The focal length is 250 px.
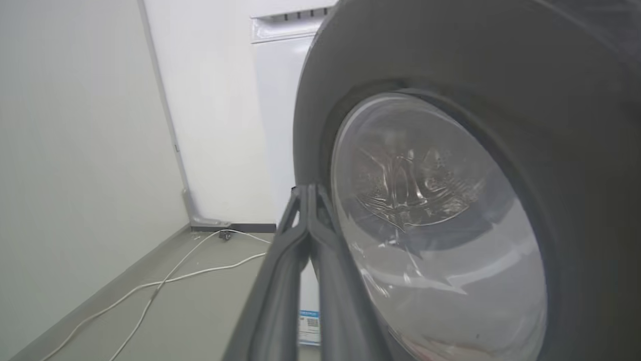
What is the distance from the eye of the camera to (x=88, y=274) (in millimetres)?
820

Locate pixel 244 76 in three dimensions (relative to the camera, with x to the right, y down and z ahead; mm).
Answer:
(-308, -423, 1012)

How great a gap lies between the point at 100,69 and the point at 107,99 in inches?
3.96

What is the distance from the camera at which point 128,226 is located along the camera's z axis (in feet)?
3.159

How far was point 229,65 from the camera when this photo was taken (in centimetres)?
100.5

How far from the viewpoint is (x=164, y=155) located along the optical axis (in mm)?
1120

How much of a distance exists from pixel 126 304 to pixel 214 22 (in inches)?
43.31

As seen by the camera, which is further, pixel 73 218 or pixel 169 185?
pixel 169 185

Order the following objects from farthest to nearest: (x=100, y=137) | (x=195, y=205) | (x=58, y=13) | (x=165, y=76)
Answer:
(x=195, y=205)
(x=165, y=76)
(x=100, y=137)
(x=58, y=13)

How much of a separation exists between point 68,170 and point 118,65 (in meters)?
0.413

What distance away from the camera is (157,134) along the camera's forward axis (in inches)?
42.38

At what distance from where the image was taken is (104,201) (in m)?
0.868

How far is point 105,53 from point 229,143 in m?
0.534

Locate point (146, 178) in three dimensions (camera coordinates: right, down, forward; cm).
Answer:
(-72.4, -0.8, 103.7)

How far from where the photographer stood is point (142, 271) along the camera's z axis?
103.5 centimetres

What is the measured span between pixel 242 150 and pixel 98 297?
0.749 metres

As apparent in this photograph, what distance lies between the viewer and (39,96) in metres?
0.665

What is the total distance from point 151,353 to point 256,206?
2.194 feet

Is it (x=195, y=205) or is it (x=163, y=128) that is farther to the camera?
(x=195, y=205)

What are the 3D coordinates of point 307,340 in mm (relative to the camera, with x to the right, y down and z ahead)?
(-34, 406, 640)

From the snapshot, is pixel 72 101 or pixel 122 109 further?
pixel 122 109

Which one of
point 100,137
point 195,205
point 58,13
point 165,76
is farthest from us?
point 195,205

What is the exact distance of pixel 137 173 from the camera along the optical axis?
0.990 metres
